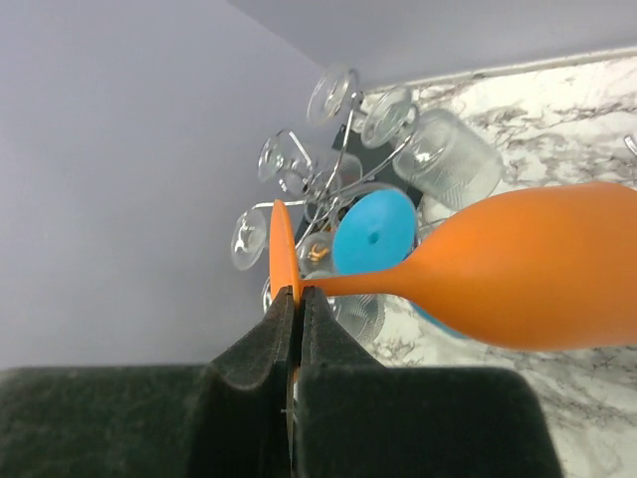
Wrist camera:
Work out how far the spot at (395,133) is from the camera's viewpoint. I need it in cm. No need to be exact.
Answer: ~30 cm
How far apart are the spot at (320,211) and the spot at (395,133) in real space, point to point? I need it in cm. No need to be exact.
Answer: ~12 cm
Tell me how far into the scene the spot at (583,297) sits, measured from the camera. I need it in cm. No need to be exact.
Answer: ~15 cm
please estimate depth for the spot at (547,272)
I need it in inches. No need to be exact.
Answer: ~6 in
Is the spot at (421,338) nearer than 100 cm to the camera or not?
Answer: yes
